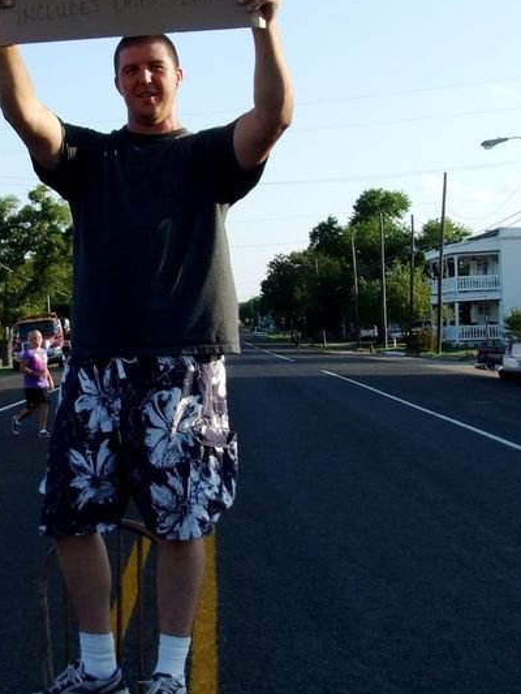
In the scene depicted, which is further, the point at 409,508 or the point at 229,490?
the point at 409,508

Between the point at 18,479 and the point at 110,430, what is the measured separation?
32.1 ft

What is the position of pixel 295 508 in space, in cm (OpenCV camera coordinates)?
(27, 129, 1075)

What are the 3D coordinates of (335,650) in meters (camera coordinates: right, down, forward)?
(0.33, 1.37, 6.09)

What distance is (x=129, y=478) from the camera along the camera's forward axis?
364cm

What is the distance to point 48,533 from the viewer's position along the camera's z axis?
363 centimetres

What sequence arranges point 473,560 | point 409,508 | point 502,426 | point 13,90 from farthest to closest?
point 502,426, point 409,508, point 473,560, point 13,90

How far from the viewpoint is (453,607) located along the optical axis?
699cm

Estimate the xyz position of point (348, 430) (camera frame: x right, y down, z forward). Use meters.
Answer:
(1.19, 1.13, 18.27)

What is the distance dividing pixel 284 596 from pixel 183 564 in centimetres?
377

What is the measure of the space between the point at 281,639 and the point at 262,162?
10.6 feet

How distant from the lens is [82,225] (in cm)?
370

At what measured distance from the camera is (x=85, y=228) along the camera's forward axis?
3.70 metres

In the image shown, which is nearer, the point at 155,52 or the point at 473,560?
the point at 155,52

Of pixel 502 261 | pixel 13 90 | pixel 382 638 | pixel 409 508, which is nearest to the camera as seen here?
pixel 13 90

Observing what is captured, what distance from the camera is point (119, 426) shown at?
3.63 metres

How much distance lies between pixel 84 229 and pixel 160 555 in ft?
3.04

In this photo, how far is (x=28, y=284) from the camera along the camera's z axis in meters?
78.0

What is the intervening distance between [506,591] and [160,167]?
14.6 ft

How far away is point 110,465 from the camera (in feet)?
11.9

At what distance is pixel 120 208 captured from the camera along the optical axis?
367cm

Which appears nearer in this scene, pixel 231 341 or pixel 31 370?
pixel 231 341

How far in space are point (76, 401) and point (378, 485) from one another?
28.7ft
